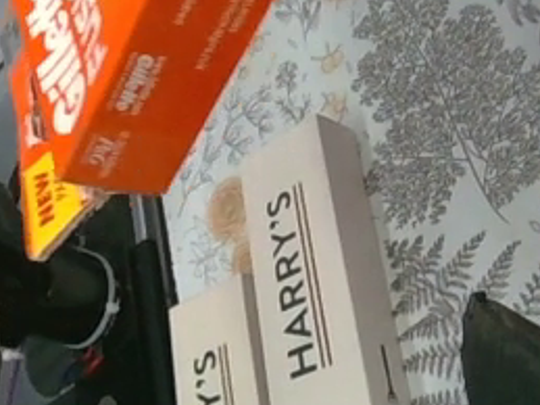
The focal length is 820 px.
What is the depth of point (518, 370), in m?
0.118
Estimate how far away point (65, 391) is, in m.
0.567
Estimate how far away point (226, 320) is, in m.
0.427
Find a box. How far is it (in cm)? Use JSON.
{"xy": [324, 291], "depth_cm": 38.5}
